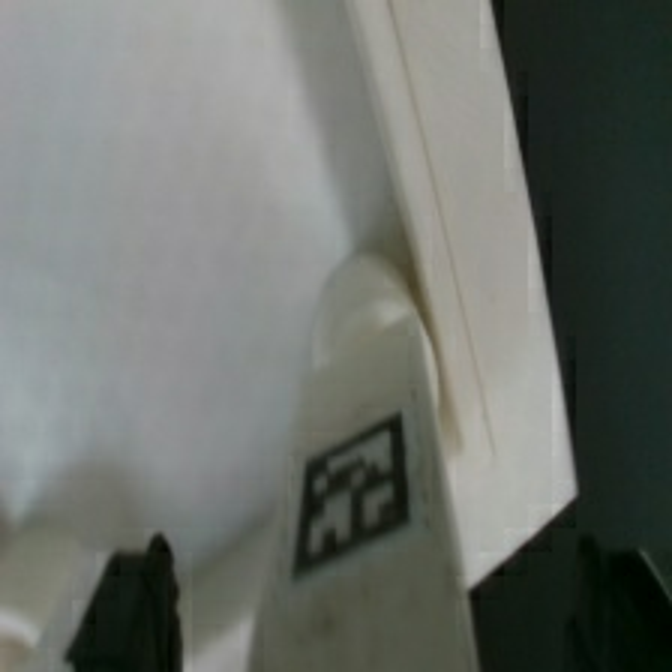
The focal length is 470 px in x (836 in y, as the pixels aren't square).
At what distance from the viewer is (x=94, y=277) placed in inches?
5.62

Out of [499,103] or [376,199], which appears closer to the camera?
[499,103]

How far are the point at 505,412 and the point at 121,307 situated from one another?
116mm

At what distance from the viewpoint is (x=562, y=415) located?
0.137m

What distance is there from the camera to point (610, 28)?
0.144 meters

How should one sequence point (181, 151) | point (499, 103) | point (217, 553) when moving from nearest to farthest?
point (499, 103) → point (181, 151) → point (217, 553)

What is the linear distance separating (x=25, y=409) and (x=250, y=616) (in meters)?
0.080

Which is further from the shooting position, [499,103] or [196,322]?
[196,322]

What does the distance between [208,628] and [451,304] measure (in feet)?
0.295

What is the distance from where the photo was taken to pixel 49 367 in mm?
147

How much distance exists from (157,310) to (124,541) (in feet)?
0.164

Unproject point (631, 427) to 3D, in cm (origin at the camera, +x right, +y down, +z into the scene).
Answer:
(10.7, 2.0, 17.5)

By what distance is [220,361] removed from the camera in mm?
152

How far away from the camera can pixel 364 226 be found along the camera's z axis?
0.147 m

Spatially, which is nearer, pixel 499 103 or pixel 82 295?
pixel 499 103

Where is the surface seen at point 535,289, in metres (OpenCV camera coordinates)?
(0.052, -0.006, 0.127)

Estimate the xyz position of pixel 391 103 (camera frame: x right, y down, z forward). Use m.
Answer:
(0.012, -0.031, 0.114)

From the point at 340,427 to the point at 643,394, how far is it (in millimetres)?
134

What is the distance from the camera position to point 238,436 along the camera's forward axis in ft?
0.519

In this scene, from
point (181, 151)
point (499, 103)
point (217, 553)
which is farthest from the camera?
point (217, 553)

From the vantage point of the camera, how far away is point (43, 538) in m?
0.158

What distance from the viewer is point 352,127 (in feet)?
0.461

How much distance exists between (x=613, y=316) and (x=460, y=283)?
7.5 centimetres
